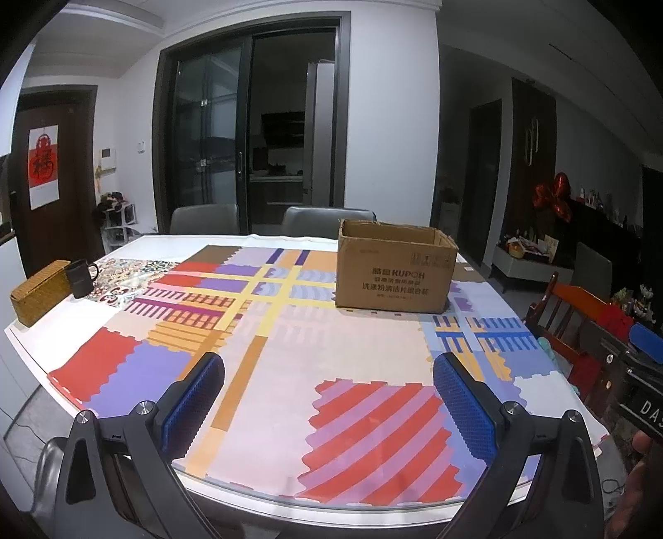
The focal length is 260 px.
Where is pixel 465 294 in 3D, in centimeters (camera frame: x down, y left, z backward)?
(3.1, -35.2, -58.9)

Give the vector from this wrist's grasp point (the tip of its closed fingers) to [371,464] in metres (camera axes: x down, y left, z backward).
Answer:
(0.167, -0.048, -0.096)

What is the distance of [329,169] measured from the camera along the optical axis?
1.60 meters

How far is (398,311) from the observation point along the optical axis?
51.3 centimetres

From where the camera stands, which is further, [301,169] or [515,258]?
[301,169]

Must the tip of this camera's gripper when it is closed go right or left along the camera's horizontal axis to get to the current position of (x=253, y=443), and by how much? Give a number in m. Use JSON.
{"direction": "left", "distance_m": 0.087}

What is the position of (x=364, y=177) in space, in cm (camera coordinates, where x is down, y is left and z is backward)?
(-66.3, -22.7, -151.8)

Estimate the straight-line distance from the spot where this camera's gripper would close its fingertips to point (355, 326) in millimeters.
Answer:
343

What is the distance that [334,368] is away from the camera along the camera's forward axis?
368 mm

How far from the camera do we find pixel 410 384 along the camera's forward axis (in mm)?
338

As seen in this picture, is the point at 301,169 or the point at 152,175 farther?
the point at 301,169

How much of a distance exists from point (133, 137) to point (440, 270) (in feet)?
8.09

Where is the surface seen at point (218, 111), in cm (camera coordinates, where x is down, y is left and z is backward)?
(-127.7, 81.9, -146.7)

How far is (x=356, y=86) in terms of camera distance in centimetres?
124.5

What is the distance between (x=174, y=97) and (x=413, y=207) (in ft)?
6.86

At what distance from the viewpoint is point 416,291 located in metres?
0.48

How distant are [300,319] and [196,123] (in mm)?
1929

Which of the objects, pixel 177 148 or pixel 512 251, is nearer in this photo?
pixel 177 148

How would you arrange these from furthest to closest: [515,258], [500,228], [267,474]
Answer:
1. [500,228]
2. [515,258]
3. [267,474]

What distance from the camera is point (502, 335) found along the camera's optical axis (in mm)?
431

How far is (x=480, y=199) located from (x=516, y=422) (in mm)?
3513

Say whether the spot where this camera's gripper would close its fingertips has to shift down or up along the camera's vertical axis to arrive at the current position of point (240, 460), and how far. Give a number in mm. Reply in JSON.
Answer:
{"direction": "down", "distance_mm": 164}

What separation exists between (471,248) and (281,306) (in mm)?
3268

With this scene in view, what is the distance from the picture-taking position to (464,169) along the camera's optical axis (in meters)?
3.15

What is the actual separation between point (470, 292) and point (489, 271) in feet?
7.86

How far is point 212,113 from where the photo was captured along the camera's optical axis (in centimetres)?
147.4

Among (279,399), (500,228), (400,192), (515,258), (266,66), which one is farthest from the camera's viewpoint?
(266,66)
